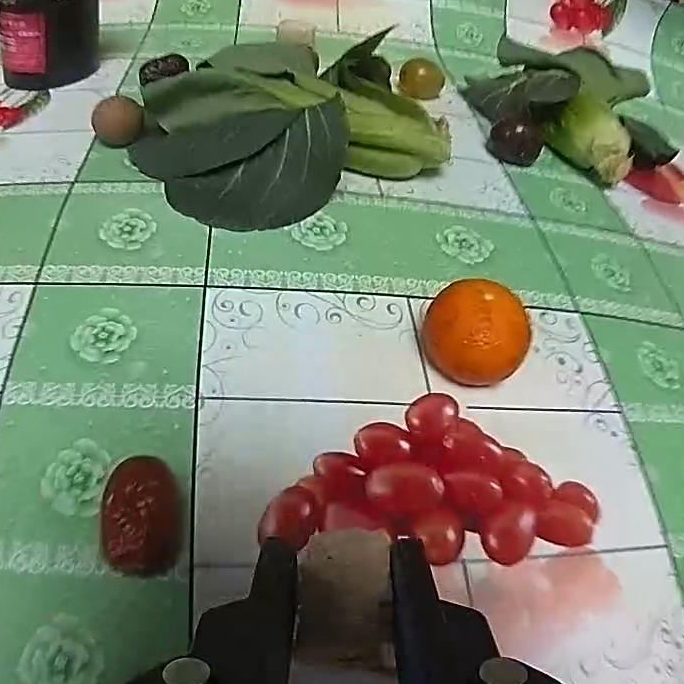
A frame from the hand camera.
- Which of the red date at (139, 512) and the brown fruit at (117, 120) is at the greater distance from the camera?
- The farther one is the brown fruit.
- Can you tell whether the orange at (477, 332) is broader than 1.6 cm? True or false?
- True
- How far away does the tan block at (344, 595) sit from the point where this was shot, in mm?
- The depth is 114 mm.
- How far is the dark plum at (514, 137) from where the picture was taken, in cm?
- About 27.6 cm.
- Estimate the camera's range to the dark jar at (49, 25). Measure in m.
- I'd estimate 0.243 m.
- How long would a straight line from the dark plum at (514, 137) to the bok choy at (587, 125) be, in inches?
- 1.7 in
